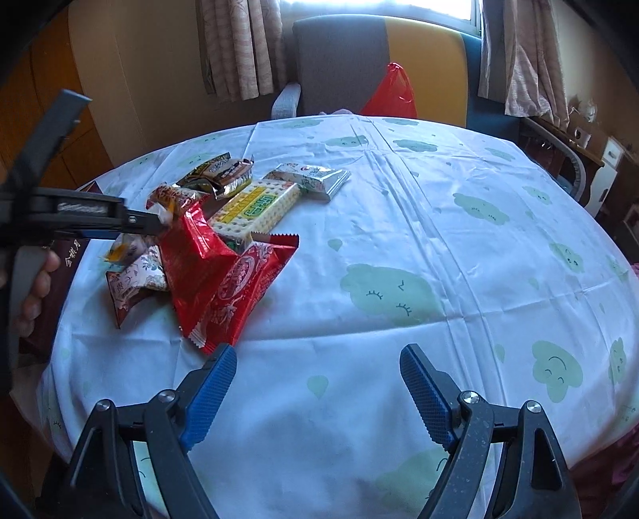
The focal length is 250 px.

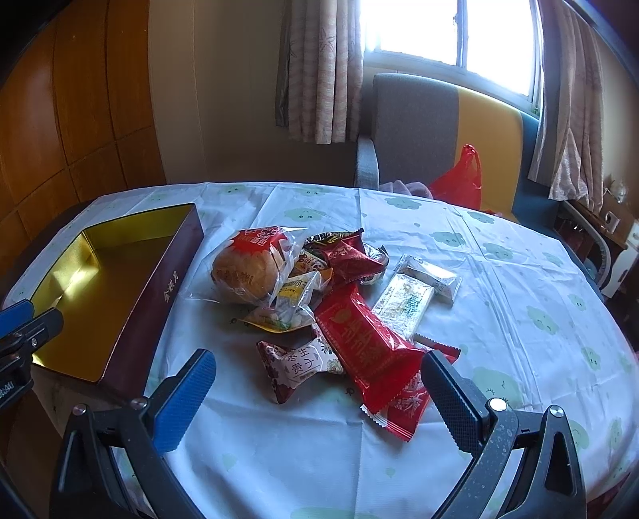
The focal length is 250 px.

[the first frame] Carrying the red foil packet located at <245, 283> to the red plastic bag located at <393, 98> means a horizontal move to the right in the frame.
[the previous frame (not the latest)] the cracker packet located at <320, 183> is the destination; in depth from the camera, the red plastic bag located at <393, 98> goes closer
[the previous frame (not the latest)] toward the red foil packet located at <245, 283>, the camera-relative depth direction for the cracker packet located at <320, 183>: closer
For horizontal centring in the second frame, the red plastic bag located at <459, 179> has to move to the left.
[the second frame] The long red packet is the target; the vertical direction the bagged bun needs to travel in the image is down.
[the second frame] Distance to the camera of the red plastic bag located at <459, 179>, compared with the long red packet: farther.
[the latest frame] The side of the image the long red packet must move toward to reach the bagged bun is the left.
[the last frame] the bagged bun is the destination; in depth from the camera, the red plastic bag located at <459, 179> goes closer
